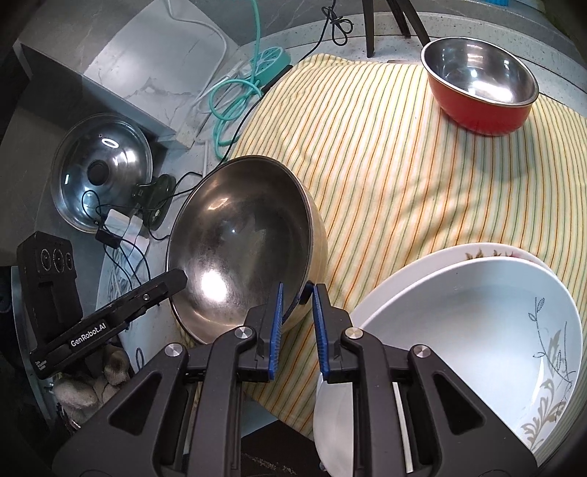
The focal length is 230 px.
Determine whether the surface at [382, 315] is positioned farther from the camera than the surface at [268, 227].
nope
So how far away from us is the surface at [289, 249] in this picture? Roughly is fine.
Maybe 16 cm.
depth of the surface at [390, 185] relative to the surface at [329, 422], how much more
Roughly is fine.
7 cm farther.
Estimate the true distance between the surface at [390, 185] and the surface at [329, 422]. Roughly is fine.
Around 17 cm, point to point.
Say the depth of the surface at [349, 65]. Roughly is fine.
It's 24 cm away.
